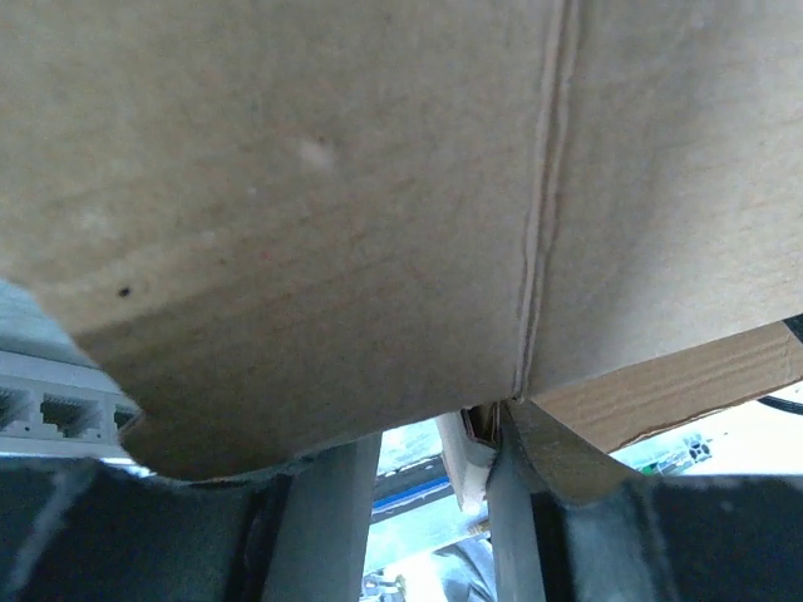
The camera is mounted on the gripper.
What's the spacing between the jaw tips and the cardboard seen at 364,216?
3.7 inches.

